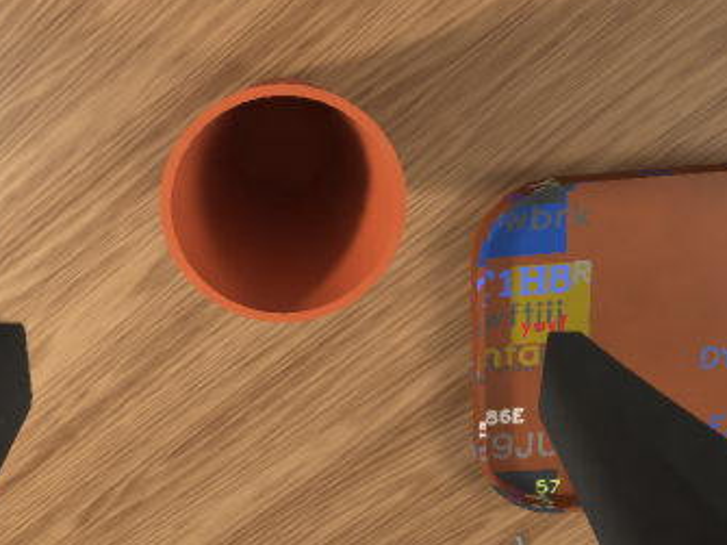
**move needed by the fingertips to reach the spot at pixel (79, 431), gripper frame
In inches, please. Answer in a sentence.**
For the tool tip to get to the spot at pixel (79, 431), move it 3.8 inches left, 5.7 inches down and 7.9 inches forward.

**How far in front of the end effector tip, along its axis, is the cup at (283, 203)? In inches, please. Answer in a sentence.**
To be level with the cup at (283, 203), the gripper must still advance 7.2 inches.

**Would a move to the left bring the gripper in line with the spot at pixel (103, 218)?**
yep

**From the fingertips, how far forward (along the gripper axis) is the spot at pixel (103, 218)? In inches, please. Answer in a sentence.**
For the fingertips to be even with the spot at pixel (103, 218), the arm must advance 8.0 inches.

